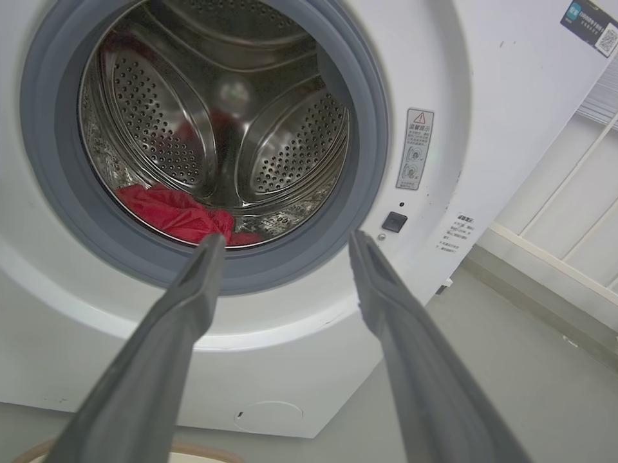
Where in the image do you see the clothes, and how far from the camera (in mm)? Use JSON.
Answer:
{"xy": [173, 213], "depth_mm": 476}

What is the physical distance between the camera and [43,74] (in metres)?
0.238

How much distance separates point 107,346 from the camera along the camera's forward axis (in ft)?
1.264

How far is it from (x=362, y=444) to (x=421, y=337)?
0.715 m

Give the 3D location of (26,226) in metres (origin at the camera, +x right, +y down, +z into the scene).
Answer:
(-0.293, -0.005, 0.307)

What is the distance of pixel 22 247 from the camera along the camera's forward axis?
12.53 inches

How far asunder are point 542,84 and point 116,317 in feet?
1.697

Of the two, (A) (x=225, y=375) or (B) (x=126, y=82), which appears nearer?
(A) (x=225, y=375)

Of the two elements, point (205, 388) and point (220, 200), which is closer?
point (205, 388)

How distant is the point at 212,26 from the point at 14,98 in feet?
1.303

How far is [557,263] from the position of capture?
1807mm

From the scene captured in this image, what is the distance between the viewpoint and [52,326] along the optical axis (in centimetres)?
35.9

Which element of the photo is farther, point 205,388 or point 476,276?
point 476,276

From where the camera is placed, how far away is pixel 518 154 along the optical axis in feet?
1.033

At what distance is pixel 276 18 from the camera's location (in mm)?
538

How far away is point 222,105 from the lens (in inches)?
24.47

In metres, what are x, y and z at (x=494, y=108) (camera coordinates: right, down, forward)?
(0.166, -0.111, 0.287)

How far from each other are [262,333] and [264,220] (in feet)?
1.078
